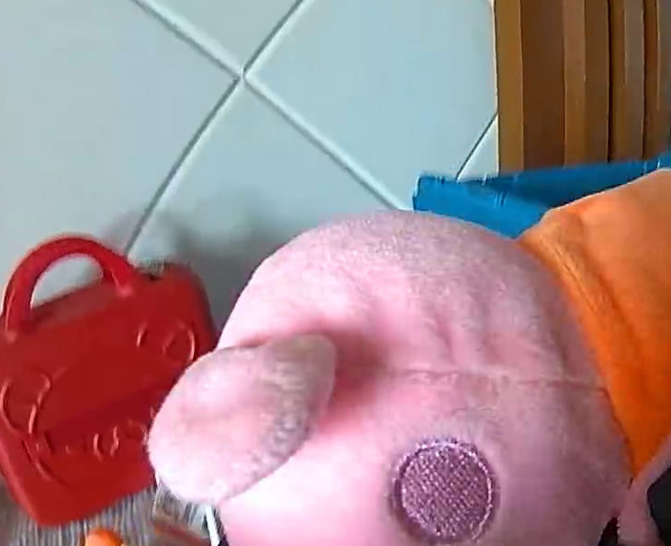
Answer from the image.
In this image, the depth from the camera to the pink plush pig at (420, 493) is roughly 9 cm.
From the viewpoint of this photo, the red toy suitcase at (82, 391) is 52 cm away.
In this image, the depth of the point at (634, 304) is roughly 10 cm.
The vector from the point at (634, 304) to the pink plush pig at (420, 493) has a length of 6 cm.
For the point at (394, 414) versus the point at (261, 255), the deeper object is the point at (261, 255).
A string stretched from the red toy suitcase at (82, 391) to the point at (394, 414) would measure 51 cm.
